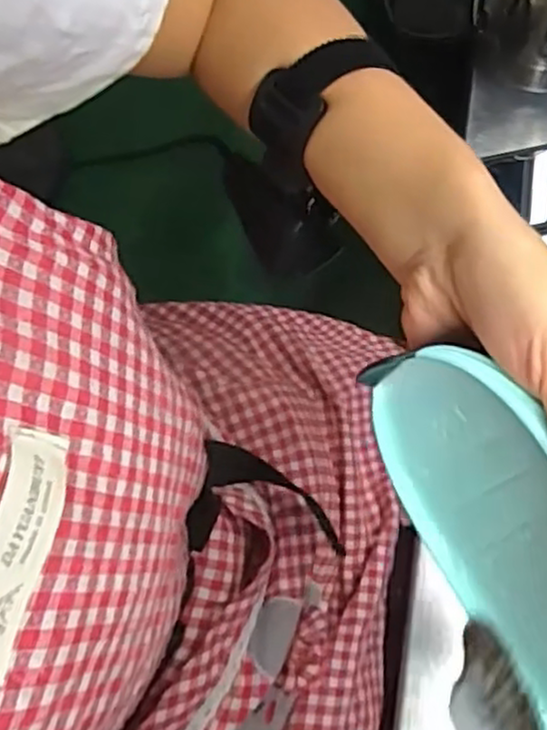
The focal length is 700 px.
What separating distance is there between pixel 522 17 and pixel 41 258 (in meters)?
0.554

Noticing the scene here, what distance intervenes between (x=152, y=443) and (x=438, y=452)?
11.3cm

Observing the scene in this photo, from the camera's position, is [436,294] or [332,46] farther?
[332,46]

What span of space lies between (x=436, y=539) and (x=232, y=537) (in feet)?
0.632

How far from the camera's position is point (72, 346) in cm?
25.6

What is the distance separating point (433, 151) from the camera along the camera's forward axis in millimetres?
246

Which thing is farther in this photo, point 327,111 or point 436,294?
point 327,111

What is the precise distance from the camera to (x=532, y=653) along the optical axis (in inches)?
10.57

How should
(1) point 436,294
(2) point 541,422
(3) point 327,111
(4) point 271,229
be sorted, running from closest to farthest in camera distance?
(2) point 541,422 → (1) point 436,294 → (3) point 327,111 → (4) point 271,229

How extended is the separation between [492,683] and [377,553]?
28.1 centimetres

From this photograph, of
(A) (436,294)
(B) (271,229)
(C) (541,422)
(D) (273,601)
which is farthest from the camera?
(D) (273,601)

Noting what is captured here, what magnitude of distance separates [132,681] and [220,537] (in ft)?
0.432

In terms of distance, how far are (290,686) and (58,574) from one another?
26.2cm

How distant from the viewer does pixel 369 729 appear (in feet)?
1.765

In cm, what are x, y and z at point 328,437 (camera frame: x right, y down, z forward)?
(4.7, 4.9, 56.4)

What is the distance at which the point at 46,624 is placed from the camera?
9.75 inches

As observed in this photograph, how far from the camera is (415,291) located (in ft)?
0.813

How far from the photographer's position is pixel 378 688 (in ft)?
1.822

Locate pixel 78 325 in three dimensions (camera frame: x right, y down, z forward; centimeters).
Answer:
(-6.5, -1.7, 26.0)

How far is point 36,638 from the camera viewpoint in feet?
0.805

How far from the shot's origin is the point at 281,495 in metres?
0.497

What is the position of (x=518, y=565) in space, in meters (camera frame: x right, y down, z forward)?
(0.089, 0.068, 0.261)

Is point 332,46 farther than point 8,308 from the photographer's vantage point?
Yes
